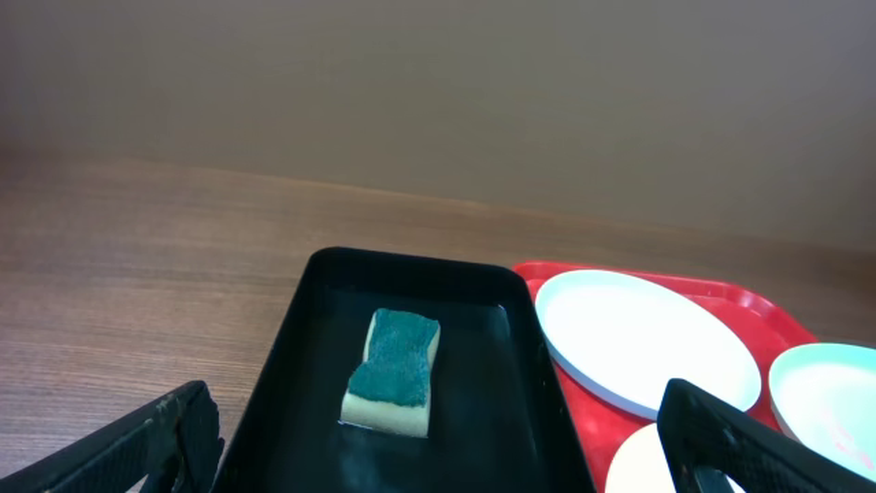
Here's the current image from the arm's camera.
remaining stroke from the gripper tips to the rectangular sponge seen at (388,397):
5.2 in
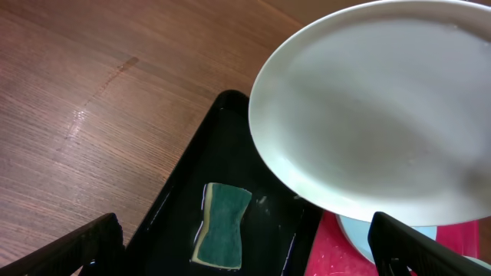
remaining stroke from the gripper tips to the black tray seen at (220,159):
8.5 in
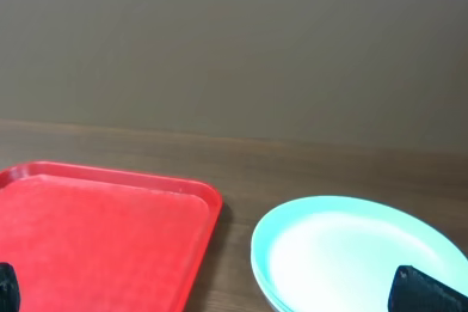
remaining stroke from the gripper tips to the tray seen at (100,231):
10.2 in
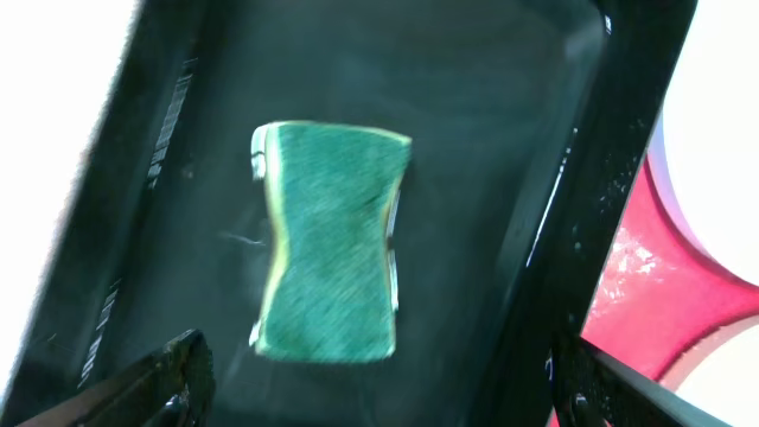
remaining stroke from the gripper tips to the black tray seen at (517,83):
4.7 in
